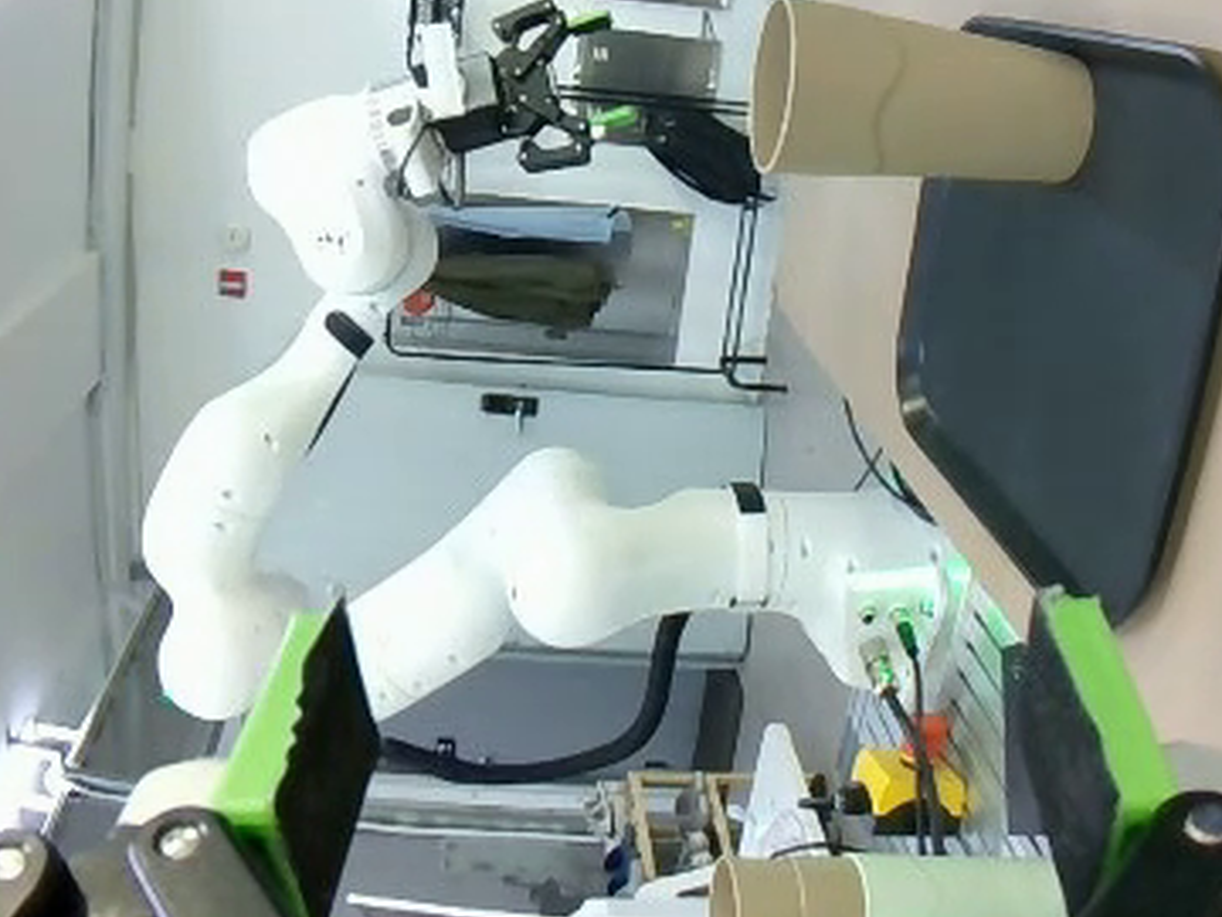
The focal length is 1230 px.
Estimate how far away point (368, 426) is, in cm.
441.6
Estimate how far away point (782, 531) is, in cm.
105.1
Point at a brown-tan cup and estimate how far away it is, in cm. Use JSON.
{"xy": [860, 93], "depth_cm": 54.6}
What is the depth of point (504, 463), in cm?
449.2
